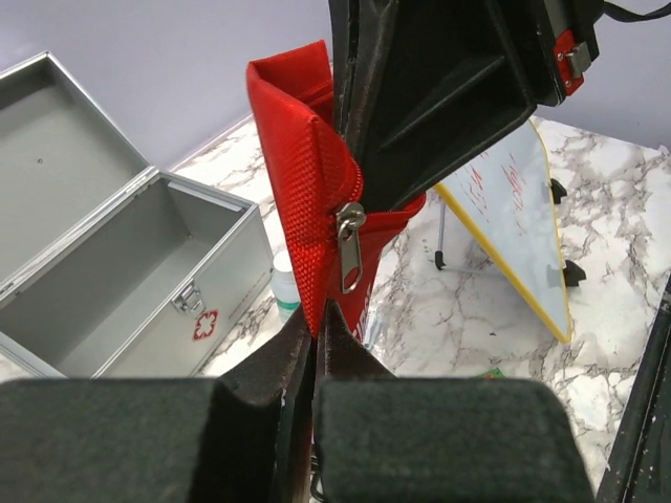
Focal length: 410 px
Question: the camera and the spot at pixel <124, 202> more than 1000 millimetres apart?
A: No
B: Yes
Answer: A

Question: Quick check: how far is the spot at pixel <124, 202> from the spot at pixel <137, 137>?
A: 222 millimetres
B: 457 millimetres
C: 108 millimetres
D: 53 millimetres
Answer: A

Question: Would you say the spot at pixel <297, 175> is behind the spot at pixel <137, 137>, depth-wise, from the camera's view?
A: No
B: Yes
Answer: A

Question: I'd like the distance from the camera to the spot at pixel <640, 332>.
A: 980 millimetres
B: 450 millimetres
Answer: B

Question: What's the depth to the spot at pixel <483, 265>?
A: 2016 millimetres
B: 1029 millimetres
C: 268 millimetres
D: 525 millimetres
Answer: D

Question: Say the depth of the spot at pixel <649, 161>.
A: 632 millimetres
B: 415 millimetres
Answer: A

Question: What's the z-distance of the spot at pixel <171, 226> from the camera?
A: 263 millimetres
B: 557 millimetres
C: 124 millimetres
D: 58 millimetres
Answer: B

